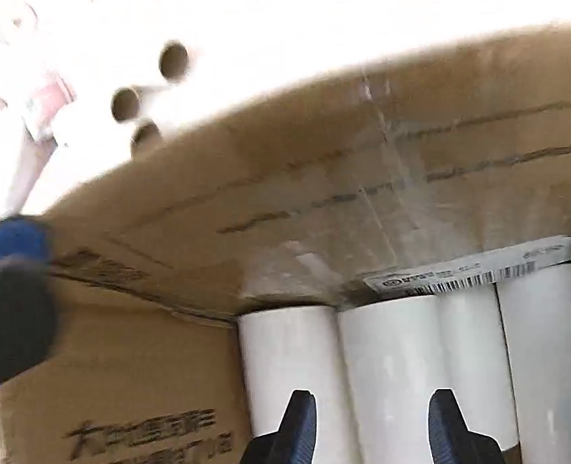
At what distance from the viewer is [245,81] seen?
33.3cm

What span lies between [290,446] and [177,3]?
436 mm

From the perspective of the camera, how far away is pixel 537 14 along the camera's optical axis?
267 mm

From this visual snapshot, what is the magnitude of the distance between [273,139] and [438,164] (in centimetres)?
3.7

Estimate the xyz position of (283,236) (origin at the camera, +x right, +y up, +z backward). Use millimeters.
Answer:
(-1, -1, -118)

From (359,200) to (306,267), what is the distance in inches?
1.86

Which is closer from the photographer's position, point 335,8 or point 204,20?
point 335,8

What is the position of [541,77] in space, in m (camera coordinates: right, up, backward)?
(0.043, 0.029, -0.059)

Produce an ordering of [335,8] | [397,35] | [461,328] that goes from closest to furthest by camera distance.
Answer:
[461,328] → [397,35] → [335,8]

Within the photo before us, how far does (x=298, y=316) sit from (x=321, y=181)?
0.113 m

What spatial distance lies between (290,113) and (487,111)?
0.037 meters

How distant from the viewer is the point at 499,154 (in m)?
0.081

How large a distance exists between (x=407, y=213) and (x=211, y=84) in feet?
0.961

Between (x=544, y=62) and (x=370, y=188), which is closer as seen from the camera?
(x=544, y=62)

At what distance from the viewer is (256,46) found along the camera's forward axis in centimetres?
34.1

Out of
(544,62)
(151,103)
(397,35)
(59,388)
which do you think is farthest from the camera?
(151,103)

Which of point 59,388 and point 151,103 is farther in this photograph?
point 151,103

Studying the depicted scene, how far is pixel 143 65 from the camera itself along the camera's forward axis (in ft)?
1.154

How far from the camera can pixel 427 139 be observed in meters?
0.078

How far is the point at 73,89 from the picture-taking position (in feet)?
1.453

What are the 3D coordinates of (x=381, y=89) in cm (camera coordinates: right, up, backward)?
(1.5, 2.5, -6.7)

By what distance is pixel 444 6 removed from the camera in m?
0.289

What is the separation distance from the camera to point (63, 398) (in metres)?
0.120
